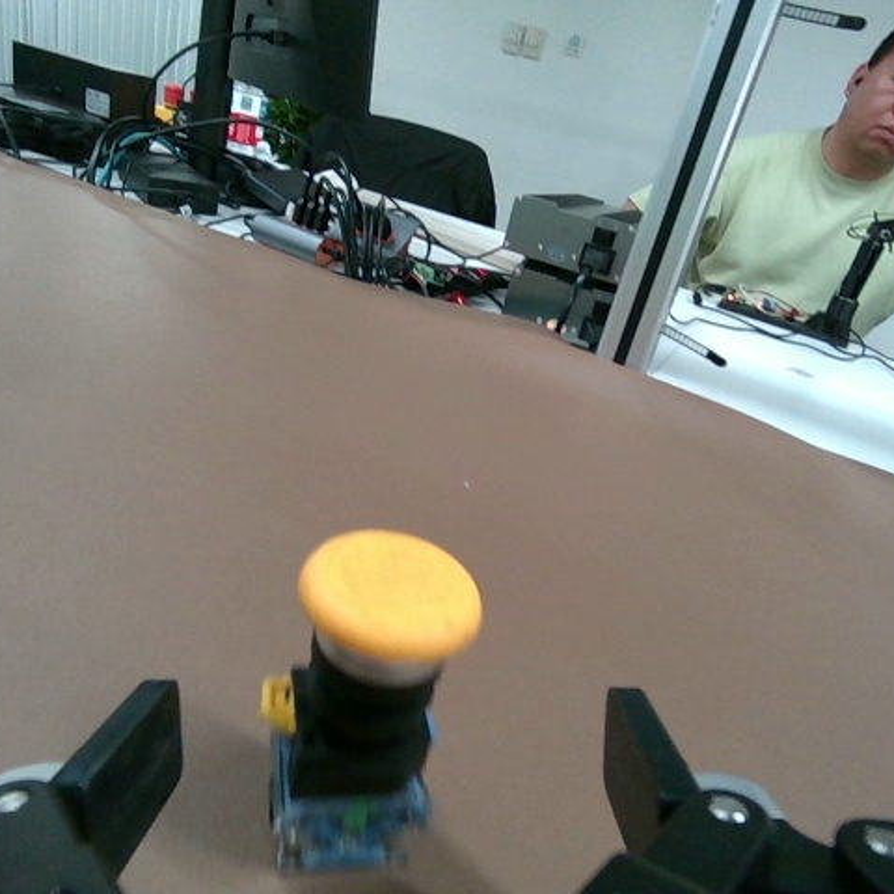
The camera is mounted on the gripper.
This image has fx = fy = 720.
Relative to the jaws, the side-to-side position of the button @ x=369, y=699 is 0.4 centimetres left.
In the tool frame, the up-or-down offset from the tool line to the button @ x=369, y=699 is 1.6 centimetres up.
